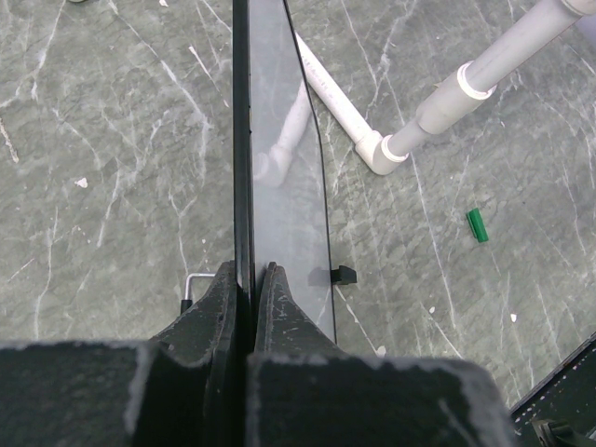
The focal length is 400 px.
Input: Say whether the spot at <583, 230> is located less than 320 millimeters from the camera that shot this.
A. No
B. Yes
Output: A.
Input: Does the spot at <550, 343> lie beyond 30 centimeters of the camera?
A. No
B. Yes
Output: B.
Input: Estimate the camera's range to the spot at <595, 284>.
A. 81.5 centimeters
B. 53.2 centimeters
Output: B.
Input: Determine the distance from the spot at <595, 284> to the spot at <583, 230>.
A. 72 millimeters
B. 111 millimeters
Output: A.
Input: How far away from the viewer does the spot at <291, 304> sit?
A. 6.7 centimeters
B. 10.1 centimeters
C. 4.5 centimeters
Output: B.
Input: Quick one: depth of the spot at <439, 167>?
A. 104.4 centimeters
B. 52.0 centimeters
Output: B.
